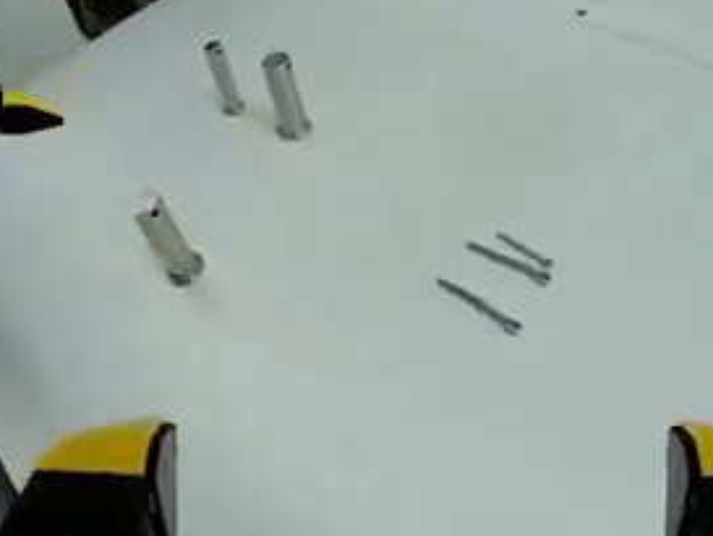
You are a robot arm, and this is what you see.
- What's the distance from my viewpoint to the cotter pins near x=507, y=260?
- 306 millimetres.
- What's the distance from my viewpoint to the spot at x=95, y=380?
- 299 millimetres.
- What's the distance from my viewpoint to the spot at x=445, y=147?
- 369 millimetres.
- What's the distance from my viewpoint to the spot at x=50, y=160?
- 443 millimetres.
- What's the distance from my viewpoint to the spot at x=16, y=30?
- 1658 millimetres.
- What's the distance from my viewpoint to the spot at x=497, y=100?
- 392 millimetres.
